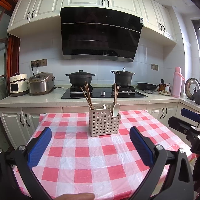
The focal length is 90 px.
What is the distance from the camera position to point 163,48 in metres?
1.253

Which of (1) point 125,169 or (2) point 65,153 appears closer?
(1) point 125,169

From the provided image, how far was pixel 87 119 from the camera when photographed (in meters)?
0.612

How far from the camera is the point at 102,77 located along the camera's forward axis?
1.251 m

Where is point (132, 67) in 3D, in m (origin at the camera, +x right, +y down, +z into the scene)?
(0.490, -0.475, 1.292)

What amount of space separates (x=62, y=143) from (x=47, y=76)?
714mm

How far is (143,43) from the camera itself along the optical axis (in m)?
1.207

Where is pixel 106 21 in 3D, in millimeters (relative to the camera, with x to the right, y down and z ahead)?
(96, -816, 746)

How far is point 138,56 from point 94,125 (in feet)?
4.245

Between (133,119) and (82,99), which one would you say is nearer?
(133,119)

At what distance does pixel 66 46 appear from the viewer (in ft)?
2.930

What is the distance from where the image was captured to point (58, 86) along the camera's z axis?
1.154 m

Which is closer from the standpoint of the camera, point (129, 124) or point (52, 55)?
point (129, 124)

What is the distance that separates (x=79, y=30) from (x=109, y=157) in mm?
1081

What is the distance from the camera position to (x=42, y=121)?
0.544m

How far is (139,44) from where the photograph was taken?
1.197 metres

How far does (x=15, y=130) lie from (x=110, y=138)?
926 mm
